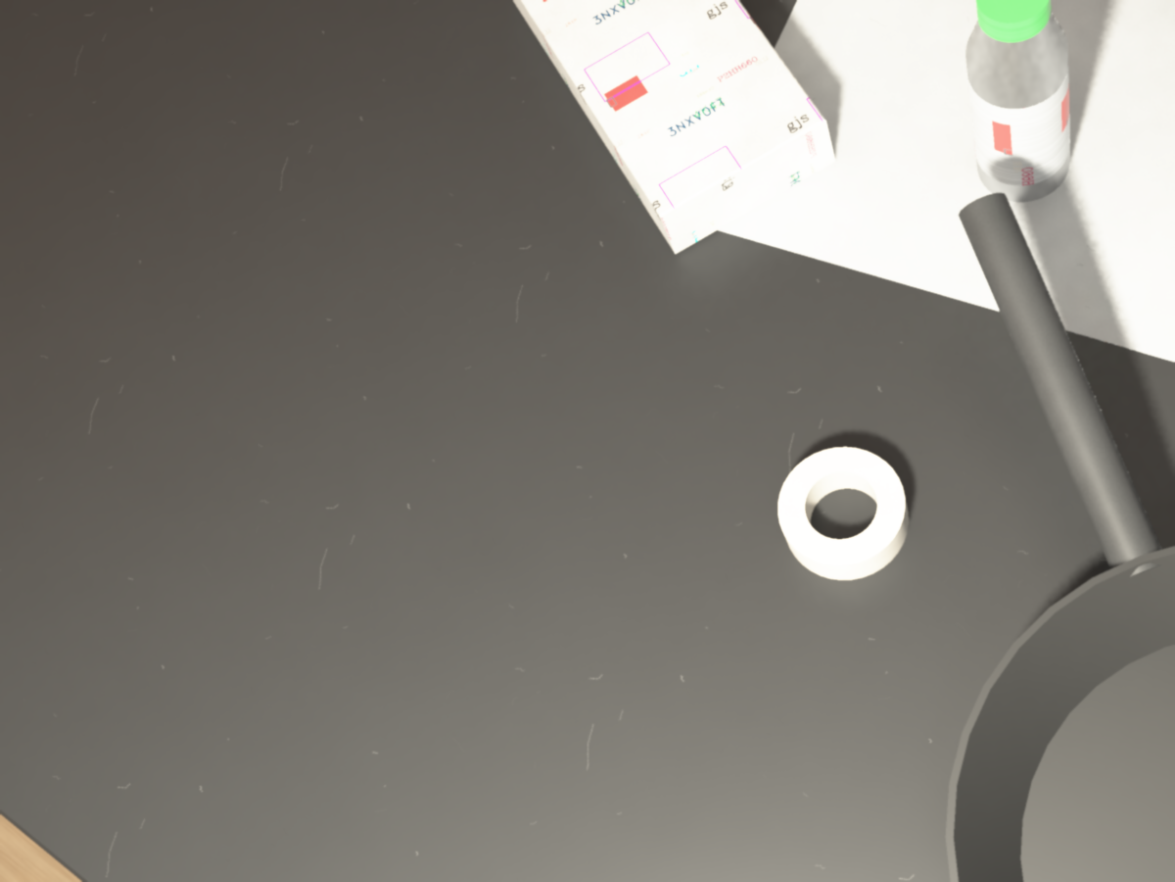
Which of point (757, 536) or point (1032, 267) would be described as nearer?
point (1032, 267)

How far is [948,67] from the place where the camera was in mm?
915

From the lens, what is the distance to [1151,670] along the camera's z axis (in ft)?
2.53

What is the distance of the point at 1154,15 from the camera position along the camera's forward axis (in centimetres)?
89.9

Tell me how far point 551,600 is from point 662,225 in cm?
18.7

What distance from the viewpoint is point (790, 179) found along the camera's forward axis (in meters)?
0.90

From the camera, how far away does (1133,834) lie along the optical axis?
74.6 cm

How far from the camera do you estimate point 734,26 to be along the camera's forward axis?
90.9cm

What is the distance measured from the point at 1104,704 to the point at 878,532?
11.7 centimetres

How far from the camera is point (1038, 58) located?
2.570ft

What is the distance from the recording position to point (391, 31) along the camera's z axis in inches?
39.70

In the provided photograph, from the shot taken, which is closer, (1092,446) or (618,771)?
(1092,446)

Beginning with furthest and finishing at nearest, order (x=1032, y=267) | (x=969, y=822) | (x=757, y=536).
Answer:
(x=757, y=536), (x=1032, y=267), (x=969, y=822)

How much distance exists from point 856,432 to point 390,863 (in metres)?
0.28

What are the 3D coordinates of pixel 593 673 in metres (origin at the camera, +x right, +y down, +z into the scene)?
(0.003, 0.103, 0.833)

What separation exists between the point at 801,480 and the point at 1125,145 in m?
0.23

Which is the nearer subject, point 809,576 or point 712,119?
point 809,576

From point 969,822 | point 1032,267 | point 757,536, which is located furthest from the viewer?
point 757,536

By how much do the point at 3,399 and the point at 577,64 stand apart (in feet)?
1.13

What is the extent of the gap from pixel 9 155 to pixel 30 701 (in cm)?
32.1

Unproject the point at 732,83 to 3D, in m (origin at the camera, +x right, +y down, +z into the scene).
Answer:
(0.070, -0.171, 0.896)

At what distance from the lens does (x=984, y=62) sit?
0.79 metres

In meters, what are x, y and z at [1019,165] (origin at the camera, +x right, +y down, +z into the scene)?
(0.195, -0.125, 0.846)
